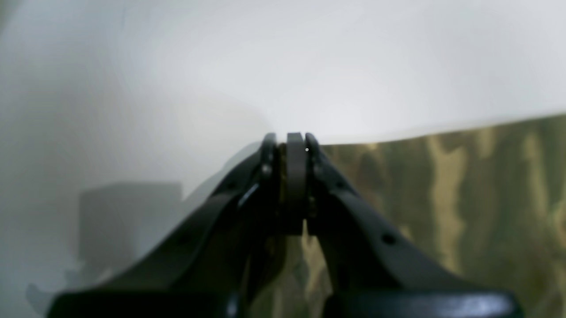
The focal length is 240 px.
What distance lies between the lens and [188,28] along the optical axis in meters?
0.133

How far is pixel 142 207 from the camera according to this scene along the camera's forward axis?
132 millimetres

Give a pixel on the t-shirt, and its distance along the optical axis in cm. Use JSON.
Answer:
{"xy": [464, 186], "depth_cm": 14.3}

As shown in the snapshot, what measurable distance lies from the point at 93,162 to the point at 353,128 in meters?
0.146

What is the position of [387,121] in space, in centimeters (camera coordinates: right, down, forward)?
(5.9, -2.3, 14.1)

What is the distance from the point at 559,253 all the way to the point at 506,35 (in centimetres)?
13.8

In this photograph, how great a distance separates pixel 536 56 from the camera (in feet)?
0.486

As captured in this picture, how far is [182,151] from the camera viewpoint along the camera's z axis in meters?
0.133

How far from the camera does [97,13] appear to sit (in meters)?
0.130

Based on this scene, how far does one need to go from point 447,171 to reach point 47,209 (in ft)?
0.745

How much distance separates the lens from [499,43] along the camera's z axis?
0.147 meters

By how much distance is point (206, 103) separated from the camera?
134mm

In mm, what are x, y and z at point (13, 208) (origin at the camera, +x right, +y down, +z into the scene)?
(-149, 26, 127)

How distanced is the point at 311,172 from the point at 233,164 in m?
0.054

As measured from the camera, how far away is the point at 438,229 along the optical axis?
0.143m
